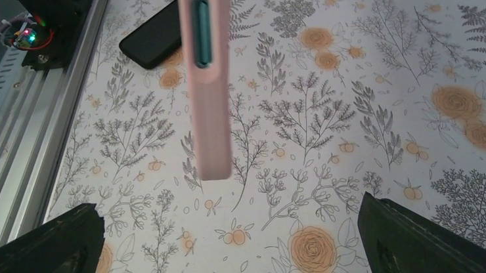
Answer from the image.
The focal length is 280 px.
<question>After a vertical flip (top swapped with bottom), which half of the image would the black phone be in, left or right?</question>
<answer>left</answer>
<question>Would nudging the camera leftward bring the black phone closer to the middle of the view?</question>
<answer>yes</answer>
